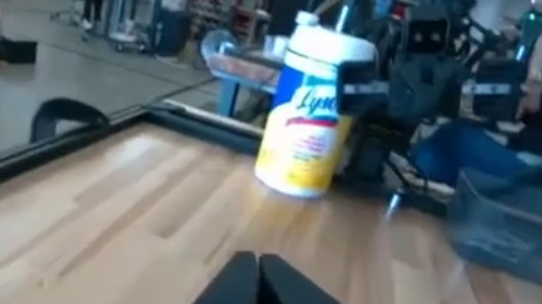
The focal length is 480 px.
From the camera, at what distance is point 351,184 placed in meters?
0.747

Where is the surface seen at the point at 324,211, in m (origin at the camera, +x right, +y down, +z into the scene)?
(0.068, 0.078, 0.633)

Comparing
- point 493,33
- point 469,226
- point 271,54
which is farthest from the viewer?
point 271,54

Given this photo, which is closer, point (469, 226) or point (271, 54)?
point (469, 226)

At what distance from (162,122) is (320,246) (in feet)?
1.241

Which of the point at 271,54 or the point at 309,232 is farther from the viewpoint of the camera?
the point at 271,54

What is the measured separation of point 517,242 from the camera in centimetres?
60.0

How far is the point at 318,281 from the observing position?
46.3 centimetres

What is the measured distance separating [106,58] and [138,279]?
4.856m

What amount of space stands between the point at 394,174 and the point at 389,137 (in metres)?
0.080

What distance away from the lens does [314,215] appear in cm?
60.8

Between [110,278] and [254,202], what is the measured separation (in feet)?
0.826

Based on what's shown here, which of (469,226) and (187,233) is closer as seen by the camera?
(187,233)

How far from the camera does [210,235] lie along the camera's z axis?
0.488 metres

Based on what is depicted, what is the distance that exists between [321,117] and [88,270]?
0.364 metres

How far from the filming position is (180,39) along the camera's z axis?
16.268 feet

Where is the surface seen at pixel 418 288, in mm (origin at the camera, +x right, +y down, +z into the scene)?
(152, 143, 507)

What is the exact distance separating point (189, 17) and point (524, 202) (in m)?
4.581

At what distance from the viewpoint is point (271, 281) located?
3.54 inches

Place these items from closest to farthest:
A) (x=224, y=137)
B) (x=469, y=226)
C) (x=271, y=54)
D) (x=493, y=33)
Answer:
(x=493, y=33) < (x=469, y=226) < (x=224, y=137) < (x=271, y=54)

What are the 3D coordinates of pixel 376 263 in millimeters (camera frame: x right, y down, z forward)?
(115, 123, 535)

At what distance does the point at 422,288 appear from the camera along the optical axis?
0.510 m

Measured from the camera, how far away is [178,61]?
5083 millimetres
